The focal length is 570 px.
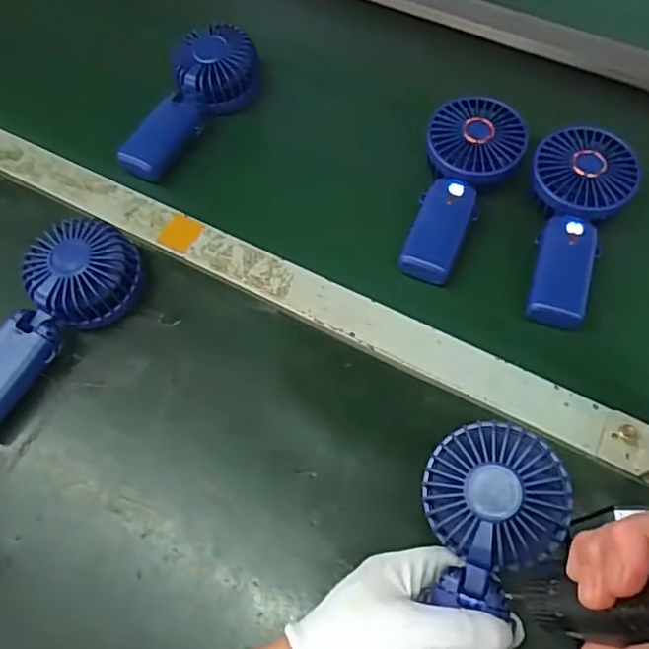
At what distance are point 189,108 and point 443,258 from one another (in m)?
0.285

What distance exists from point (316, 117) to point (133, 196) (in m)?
0.233

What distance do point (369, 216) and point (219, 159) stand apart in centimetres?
20.2

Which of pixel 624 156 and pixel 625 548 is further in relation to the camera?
pixel 624 156

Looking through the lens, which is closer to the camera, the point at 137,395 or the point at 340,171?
the point at 137,395

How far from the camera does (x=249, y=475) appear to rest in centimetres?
40.9

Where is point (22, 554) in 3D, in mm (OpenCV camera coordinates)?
(-204, 156, 384)

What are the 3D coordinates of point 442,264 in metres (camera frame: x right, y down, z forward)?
(0.097, -0.049, 0.469)

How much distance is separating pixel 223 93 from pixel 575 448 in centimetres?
44.6

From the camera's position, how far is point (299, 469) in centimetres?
40.8

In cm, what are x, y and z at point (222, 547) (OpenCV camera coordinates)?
(-7.0, 15.3, 39.0)

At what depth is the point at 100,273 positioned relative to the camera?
43.6 centimetres

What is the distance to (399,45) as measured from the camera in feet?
2.155

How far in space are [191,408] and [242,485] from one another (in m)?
0.073

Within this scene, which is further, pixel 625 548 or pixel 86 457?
pixel 86 457

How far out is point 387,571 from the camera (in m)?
0.336

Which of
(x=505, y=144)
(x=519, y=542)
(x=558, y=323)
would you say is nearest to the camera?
(x=519, y=542)

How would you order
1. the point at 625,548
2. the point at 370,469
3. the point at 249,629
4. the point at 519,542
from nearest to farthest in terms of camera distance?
1. the point at 625,548
2. the point at 519,542
3. the point at 249,629
4. the point at 370,469

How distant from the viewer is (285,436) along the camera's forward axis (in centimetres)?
41.9

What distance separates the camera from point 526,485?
32.6cm

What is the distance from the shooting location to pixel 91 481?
409 mm

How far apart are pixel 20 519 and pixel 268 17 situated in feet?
1.771

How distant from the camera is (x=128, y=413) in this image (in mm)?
436
